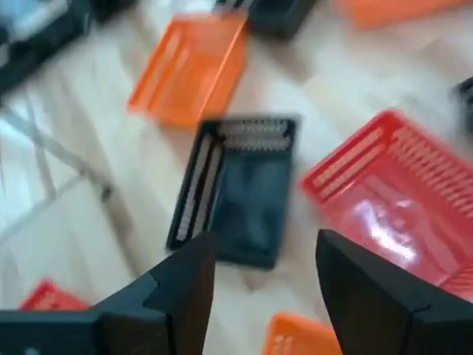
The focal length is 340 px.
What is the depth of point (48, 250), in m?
0.397
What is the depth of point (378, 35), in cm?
40.9
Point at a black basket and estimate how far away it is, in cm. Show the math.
Position in the image: (237, 179)
Opposite edges: (185, 175), (287, 195)
Apparent size = sqrt((287 - 185)^2 + (195 - 175)^2) = 104 px
Real size: about 11.3 cm
Distance from the camera = focal length * real size / apparent size = 340 * 11.3 / 104 = 36.9 cm
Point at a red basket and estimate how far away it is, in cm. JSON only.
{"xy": [400, 196], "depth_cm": 32.9}
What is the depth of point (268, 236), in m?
0.357
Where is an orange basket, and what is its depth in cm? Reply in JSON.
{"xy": [184, 88], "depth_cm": 48.1}
